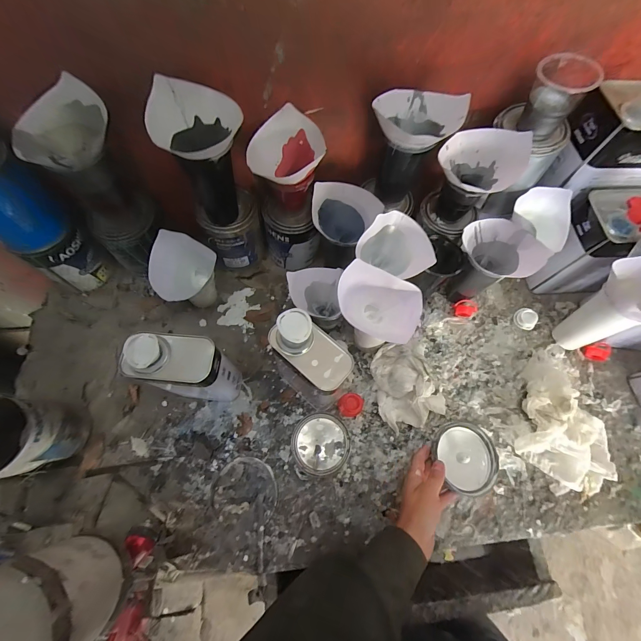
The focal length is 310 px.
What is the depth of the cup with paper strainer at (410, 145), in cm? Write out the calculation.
Endpoints: (395, 88), (395, 203)
Physical size ~ 18.0 cm
Size in pixels = 203 - 88 = 115 px
Depth = focal length * physical size / size in pixels = 310 * 18.0 / 115 = 48.5 cm
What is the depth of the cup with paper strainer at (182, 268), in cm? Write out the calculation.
Endpoints: (177, 232), (177, 302)
Physical size ~ 13.1 cm
Size in pixels = 302 - 232 = 70 px
Depth = focal length * physical size / size in pixels = 310 * 13.1 / 70 = 58.0 cm
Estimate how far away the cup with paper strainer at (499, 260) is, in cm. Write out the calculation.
Endpoints: (445, 294), (552, 252)
Physical size ~ 20.9 cm
Size in pixels = sqrt((552 - 445)**2 + (294 - 252)**2) = 115 px
Depth = focal length * physical size / size in pixels = 310 * 20.9 / 115 = 56.3 cm
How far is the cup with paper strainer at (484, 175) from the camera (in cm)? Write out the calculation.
Endpoints: (437, 154), (531, 154)
Physical size ~ 15.2 cm
Size in pixels = 531 - 437 = 94 px
Depth = focal length * physical size / size in pixels = 310 * 15.2 / 94 = 50.1 cm
